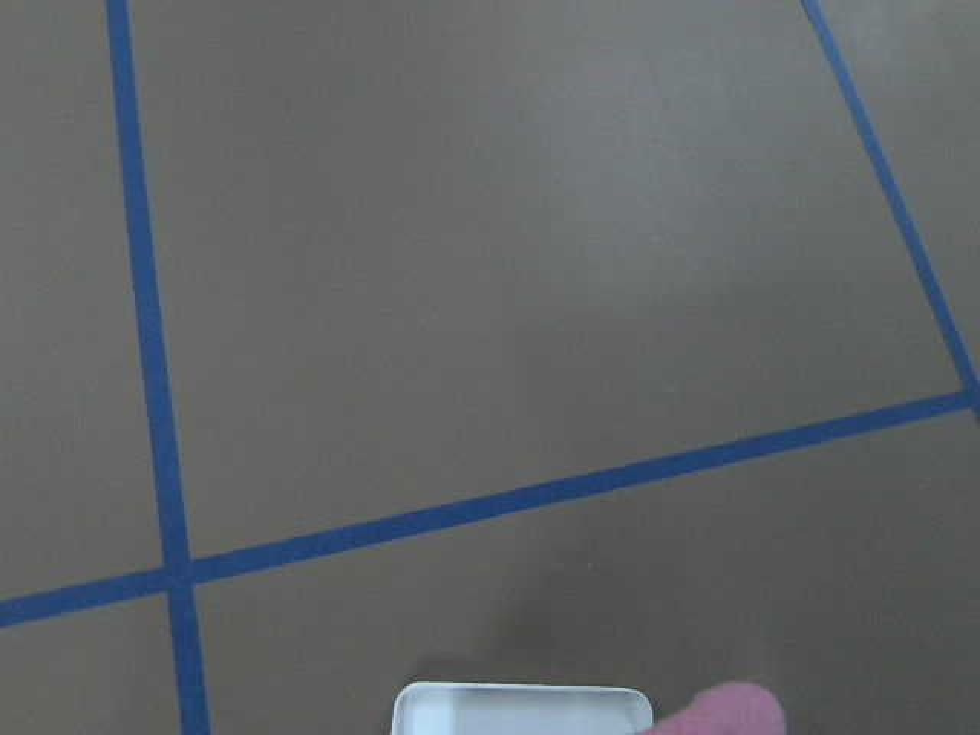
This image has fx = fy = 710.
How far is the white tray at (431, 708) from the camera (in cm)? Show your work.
Real size: about 10.8 cm
Edges: (394, 708), (651, 708)
Apparent size = 651 - 394 = 257 px
Distance = focal length * real size / apparent size = 710 * 10.8 / 257 = 29.8 cm
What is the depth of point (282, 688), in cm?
28.2
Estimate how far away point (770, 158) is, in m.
0.402
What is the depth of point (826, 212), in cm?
39.7
